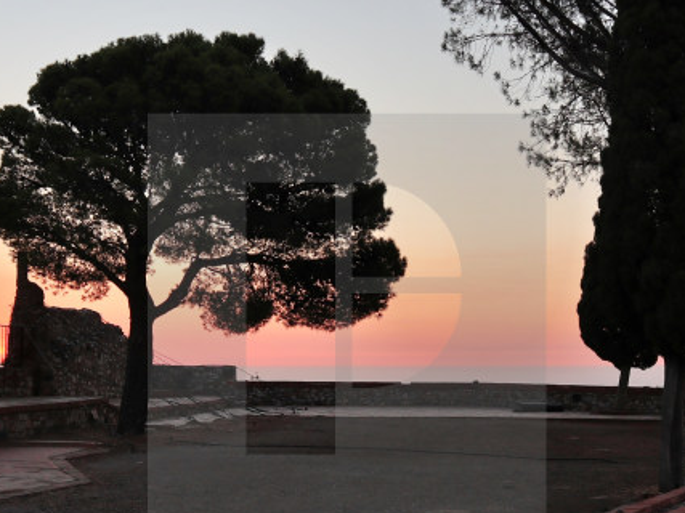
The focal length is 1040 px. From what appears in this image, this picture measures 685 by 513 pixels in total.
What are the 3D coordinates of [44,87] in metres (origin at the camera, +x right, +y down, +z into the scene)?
(-6.52, -3.68, 22.89)

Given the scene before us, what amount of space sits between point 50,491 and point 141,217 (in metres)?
8.83

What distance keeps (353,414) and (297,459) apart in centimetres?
1139

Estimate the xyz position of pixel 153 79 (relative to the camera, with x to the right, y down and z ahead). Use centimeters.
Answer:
(-388, -362, 2150)

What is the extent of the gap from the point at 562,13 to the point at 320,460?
8293mm

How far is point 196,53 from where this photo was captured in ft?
72.2

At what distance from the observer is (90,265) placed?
2194cm

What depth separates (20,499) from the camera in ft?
40.3

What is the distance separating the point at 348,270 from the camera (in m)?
22.7

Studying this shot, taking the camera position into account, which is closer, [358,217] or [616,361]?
[616,361]

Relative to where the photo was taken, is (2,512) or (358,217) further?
(358,217)

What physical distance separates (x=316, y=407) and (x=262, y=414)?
302cm

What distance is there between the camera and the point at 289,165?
21887 millimetres

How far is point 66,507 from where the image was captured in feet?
39.1

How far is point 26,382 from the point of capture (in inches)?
926

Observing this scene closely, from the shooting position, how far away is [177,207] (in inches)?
846

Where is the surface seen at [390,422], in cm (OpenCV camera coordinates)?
(120, 417, 2593)

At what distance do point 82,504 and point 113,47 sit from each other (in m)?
12.8

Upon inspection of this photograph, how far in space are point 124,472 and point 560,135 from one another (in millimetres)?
8891

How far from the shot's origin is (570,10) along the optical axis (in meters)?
16.9

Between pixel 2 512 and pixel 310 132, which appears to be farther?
pixel 310 132
